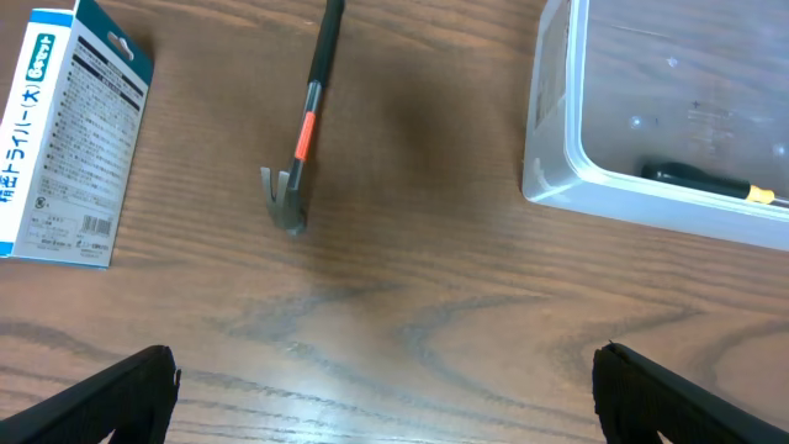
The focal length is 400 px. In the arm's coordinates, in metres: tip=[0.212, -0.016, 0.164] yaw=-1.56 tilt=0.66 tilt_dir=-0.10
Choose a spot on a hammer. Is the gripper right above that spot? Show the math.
Hammer: pixel (284, 202)
Where the gripper would land: (372, 326)
Gap right in the image ≈ -0.059 m
Gap up in the image ≈ 0.078 m
Image right, in the arm's axes = (cos(yaw), sin(yaw)) = (cos(-1.56), sin(-1.56)) = (0.011, -1.000)
Image up, in the arm's axes = (-sin(yaw), cos(yaw)) = (1.000, 0.011)
Move = gap right · image right + gap up · image up = -0.059 · (0.011, -1.000) + 0.078 · (1.000, 0.011) = (0.077, 0.060) m
New position = tip + move = (0.212, -0.016) + (0.077, 0.060) = (0.289, 0.044) m
Length of the move = √(0.077² + 0.060²) = 0.098 m
Lined up (within 0.02 m)? 0.098 ≥ 0.02, so no
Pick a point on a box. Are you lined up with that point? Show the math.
Box: pixel (72, 117)
Where the gripper would land: (372, 326)
Gap right in the image ≈ -0.169 m
Gap up in the image ≈ 0.113 m
Image right, in the arm's axes = (cos(yaw), sin(yaw)) = (cos(-1.56), sin(-1.56)) = (0.011, -1.000)
Image up, in the arm's axes = (-sin(yaw), cos(yaw)) = (1.000, 0.011)
Move = gap right · image right + gap up · image up = -0.169 · (0.011, -1.000) + 0.113 · (1.000, 0.011) = (0.111, 0.170) m
New position = tip + move = (0.212, -0.016) + (0.111, 0.170) = (0.323, 0.154) m
Length of the move = √(0.111² + 0.170²) = 0.203 m
Lined up (within 0.02 m)? 0.203 ≥ 0.02, so no
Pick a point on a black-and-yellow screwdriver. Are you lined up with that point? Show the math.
Black-and-yellow screwdriver: pixel (674, 173)
Where the gripper would land: (372, 326)
Gap right in the image ≈ 0.227 m
Gap up in the image ≈ 0.114 m
Image right, in the arm's axes = (cos(yaw), sin(yaw)) = (cos(-1.56), sin(-1.56)) = (0.011, -1.000)
Image up, in the arm's axes = (-sin(yaw), cos(yaw)) = (1.000, 0.011)
Move = gap right · image right + gap up · image up = 0.227 · (0.011, -1.000) + 0.114 · (1.000, 0.011) = (0.116, -0.226) m
New position = tip + move = (0.212, -0.016) + (0.116, -0.226) = (0.328, -0.242) m
Length of the move = √(0.116² + (-0.226)²) = 0.254 m
Lined up (within 0.02 m)? 0.254 ≥ 0.02, so no
